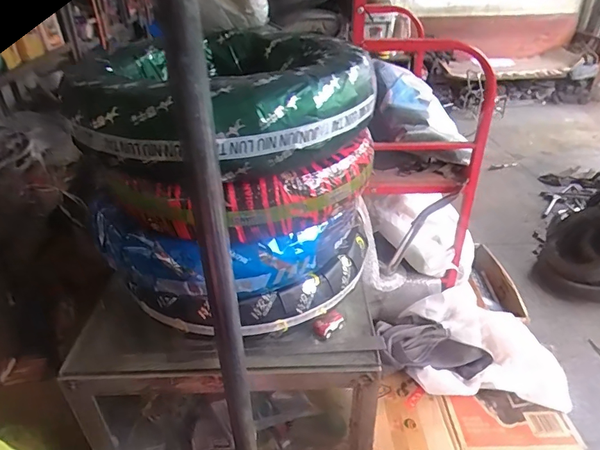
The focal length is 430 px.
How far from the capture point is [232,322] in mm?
510

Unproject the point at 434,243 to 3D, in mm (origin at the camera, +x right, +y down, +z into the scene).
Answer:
(349, 49, 1102)

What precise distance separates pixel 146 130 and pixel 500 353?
3.308 feet

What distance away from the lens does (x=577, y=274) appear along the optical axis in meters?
1.914

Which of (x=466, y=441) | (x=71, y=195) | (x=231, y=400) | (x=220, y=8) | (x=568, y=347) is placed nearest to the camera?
(x=231, y=400)

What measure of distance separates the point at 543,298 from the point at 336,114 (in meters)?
1.915

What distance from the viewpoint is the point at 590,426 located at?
143.1 centimetres

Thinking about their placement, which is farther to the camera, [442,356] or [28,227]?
[28,227]

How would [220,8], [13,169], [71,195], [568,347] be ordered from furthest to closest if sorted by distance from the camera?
[568,347] > [71,195] > [13,169] > [220,8]

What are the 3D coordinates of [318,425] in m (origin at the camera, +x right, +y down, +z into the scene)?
(0.032, 0.351, 0.745)

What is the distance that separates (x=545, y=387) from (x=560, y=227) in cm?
138.1

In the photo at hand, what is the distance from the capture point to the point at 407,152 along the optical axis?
3.137ft

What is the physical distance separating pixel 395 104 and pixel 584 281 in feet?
4.753

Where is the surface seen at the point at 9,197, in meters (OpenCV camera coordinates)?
(-0.918, -0.088, 1.349)

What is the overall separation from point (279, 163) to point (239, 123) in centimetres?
6.5

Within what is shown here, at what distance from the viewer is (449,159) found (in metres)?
1.031

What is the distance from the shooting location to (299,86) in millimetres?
442

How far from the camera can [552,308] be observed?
191.8 cm

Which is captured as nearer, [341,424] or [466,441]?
[341,424]

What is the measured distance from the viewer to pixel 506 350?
1078mm

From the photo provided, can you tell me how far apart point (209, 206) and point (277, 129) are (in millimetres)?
104

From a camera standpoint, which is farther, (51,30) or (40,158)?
(51,30)

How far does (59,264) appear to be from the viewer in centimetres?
142.4
